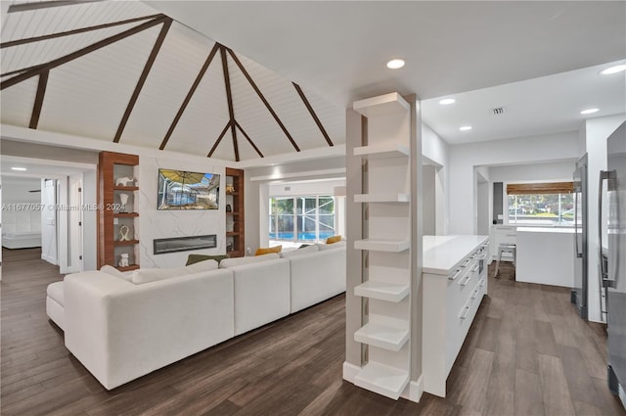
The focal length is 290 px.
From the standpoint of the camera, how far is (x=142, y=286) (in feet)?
7.86

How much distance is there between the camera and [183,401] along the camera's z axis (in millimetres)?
2074

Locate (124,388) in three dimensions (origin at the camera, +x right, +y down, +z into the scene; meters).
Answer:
(-1.44, 1.38, 2.24)

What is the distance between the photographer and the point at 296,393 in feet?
7.15

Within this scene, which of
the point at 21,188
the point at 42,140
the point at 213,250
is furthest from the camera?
the point at 21,188

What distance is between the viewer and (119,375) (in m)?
2.21

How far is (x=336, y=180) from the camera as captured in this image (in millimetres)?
10211

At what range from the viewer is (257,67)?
4422 mm

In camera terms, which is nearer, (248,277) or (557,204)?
(248,277)

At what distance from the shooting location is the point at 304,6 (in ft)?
4.12

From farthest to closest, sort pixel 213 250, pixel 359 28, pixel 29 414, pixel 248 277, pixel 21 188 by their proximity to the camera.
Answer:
pixel 21 188 > pixel 213 250 > pixel 248 277 > pixel 29 414 > pixel 359 28

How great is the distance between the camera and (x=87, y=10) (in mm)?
2945

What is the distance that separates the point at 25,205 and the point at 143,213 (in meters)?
6.73

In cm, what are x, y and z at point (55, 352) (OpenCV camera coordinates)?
(-246, 138, 278)

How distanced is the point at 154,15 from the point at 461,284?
14.4 ft

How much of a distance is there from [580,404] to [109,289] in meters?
3.57

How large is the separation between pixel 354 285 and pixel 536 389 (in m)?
1.57

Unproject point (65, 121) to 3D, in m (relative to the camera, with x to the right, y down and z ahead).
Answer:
(-3.90, -1.35, 4.58)

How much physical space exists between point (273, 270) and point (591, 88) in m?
3.75

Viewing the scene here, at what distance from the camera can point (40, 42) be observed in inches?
126

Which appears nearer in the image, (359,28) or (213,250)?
(359,28)

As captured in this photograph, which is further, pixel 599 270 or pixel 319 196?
pixel 319 196

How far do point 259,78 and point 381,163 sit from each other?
3254 mm
